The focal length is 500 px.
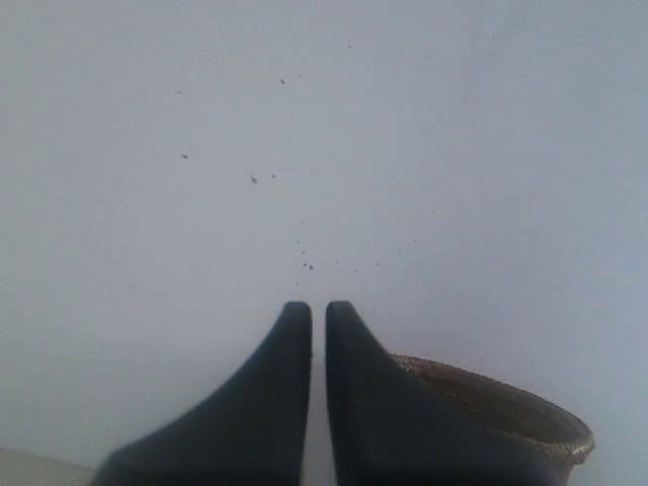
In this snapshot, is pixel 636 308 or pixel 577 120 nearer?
pixel 577 120

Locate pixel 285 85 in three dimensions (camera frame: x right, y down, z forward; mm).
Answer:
(-42, -151, 559)

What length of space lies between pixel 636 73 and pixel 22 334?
0.797 m

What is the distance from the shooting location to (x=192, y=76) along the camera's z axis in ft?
1.832

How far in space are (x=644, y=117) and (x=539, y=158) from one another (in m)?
0.116

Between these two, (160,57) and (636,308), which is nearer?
(160,57)

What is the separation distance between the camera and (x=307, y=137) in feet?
1.915

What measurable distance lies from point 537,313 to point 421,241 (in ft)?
0.643

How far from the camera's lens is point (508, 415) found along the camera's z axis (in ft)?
2.141

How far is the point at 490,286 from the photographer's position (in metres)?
0.684

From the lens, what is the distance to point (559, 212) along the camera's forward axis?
62.3 centimetres

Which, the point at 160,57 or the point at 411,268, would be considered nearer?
the point at 160,57

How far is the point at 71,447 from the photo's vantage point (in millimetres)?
653

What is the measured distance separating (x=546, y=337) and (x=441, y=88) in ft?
1.255

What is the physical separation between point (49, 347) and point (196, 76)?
40.0 centimetres

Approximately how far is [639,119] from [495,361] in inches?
13.98

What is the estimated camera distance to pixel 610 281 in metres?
0.694

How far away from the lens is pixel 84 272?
0.657 m

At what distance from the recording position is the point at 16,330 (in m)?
0.649

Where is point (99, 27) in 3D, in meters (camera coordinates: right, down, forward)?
(-0.240, -0.208, 0.543)

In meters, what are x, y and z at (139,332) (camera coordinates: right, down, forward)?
(-0.241, 0.148, 0.662)
